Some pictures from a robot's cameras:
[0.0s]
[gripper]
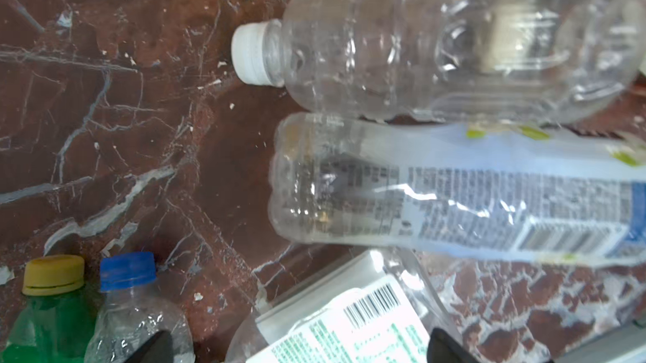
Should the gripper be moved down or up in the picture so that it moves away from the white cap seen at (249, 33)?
down

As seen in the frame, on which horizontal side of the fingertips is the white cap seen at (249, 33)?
left

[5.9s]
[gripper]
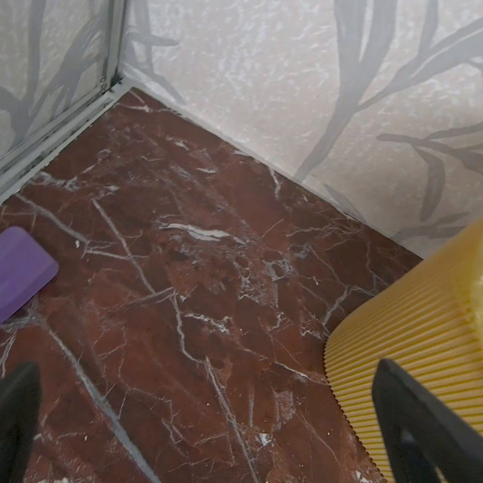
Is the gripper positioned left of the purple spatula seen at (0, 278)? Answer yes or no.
no

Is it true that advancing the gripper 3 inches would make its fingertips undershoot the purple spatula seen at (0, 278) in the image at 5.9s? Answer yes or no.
yes

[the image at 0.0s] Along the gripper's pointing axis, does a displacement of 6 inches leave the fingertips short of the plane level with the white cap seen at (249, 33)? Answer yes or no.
no

